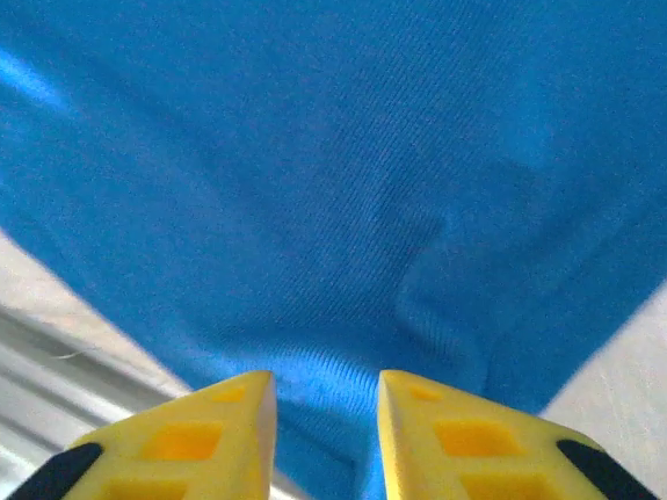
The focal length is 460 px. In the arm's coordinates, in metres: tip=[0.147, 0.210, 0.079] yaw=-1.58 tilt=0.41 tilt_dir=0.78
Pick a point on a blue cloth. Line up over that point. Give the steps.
Blue cloth: pixel (330, 164)
Spot straight below the gripper: (381, 295)
Offset right in the picture ≈ -0.017 m
Offset up in the picture ≈ 0.044 m
Picture right, in the arm's axes = (cos(yaw), sin(yaw)) = (cos(-1.58), sin(-1.58)) = (-0.009, -1.000)
Picture up, in the arm's axes = (-sin(yaw), cos(yaw)) = (1.000, -0.009)
Move = offset right × picture right + offset up × picture up = -0.017 × (-0.009, -1.000) + 0.044 × (1.000, -0.009) = (0.044, 0.017) m
Target = tip + move = (0.147, 0.210) + (0.044, 0.017) = (0.191, 0.227) m
Length of the move = √(0.044² + 0.017²) = 0.047 m
Lined up before the move (within 0.02 m)? 0.047 ≥ 0.02, so no
